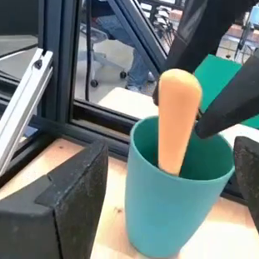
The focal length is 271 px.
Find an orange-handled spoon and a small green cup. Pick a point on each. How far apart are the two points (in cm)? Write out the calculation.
Orange-handled spoon: pixel (176, 129), depth ≈ 13.7 cm
Small green cup: pixel (172, 184), depth ≈ 17.3 cm
Difference in the image plane ≈ 3.8 cm
Depth difference = 17.3 - 13.7 = 3.6 cm
Distance = √(difference in the image plane² + depth difference²) = √(3.8² + 3.6²) = 5.2 cm
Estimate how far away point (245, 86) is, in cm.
14.4
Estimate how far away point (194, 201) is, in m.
0.181
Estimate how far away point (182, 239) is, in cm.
21.2
